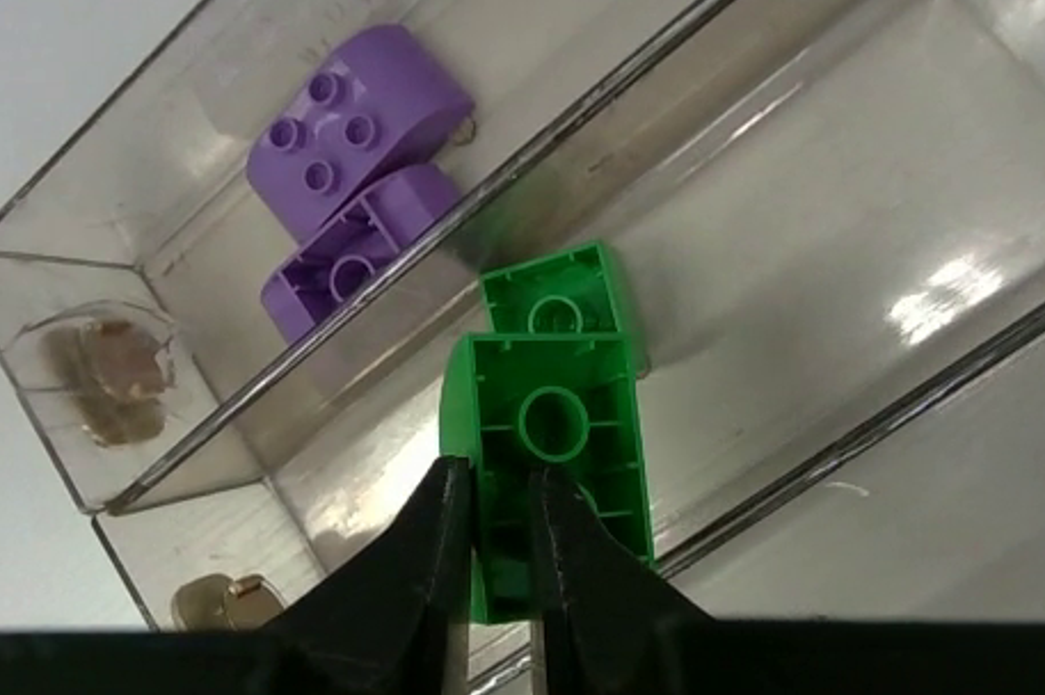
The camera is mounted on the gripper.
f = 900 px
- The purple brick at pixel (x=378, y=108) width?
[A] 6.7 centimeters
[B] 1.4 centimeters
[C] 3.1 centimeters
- [C] 3.1 centimeters
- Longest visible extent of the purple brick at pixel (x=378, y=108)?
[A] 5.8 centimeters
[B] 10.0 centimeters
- [A] 5.8 centimeters
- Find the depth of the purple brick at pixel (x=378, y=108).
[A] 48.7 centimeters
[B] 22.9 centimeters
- [B] 22.9 centimeters
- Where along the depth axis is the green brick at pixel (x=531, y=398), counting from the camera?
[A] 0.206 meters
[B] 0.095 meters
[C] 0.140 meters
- [C] 0.140 meters
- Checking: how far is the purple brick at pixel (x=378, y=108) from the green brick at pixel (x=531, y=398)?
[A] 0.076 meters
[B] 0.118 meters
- [B] 0.118 meters
